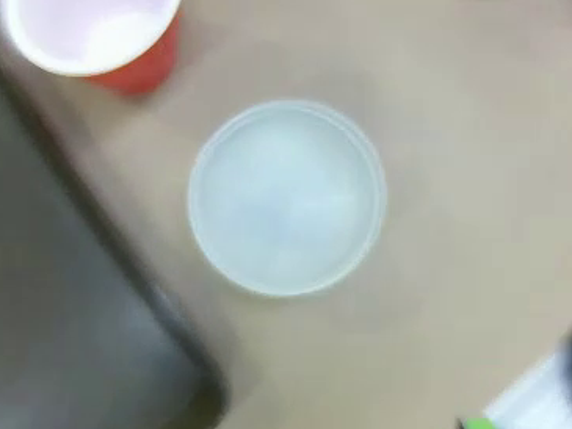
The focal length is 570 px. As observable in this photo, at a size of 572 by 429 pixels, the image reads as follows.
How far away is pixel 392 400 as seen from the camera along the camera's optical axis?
386mm

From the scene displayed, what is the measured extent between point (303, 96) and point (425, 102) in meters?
0.09

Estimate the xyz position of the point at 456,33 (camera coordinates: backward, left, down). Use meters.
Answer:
(-0.414, -0.133, -0.141)

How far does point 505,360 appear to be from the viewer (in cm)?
39.9

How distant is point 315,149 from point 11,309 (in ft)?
0.75

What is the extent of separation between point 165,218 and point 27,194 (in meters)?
0.10

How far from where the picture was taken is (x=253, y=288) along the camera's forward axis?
0.36 metres

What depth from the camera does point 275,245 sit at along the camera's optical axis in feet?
1.17

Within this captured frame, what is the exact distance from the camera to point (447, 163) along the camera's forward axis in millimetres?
407

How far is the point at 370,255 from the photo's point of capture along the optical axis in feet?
1.28

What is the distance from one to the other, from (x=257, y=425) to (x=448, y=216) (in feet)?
0.66

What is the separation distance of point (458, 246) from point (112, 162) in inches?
9.92

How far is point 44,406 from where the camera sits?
0.34 m

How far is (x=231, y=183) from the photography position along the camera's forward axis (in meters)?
0.35

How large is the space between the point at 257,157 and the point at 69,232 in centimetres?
13.2

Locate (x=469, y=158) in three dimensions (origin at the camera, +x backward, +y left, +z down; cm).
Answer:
(-41.0, -13.7, -4.2)

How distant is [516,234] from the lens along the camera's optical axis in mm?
413

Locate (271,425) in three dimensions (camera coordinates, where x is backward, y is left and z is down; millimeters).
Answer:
(-370, 9, 144)
